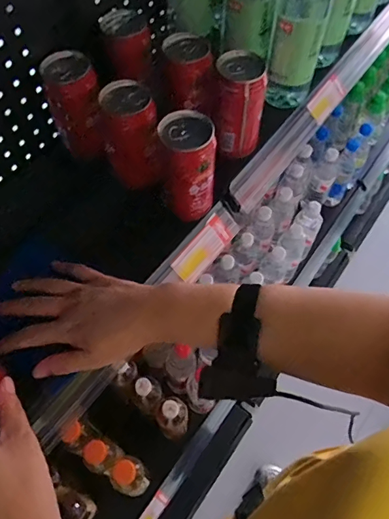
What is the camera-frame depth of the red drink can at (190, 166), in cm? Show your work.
Edges: (181, 110), (196, 220)
True span across the view: about 12.7 cm
Span in pixels = sqrt((196 - 181)^2 + (220 - 110)^2) = 111 px
Focal length: about 430 px
Distance from the camera = focal length * true span / span in pixels = 430 * 12.7 / 111 = 49.2 cm
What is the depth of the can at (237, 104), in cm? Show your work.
Edges: (242, 50), (239, 158)
True span across the view: about 13.7 cm
Span in pixels = sqrt((242 - 239)^2 + (158 - 50)^2) = 108 px
Distance from the camera = focal length * true span / span in pixels = 430 * 13.7 / 108 = 54.5 cm
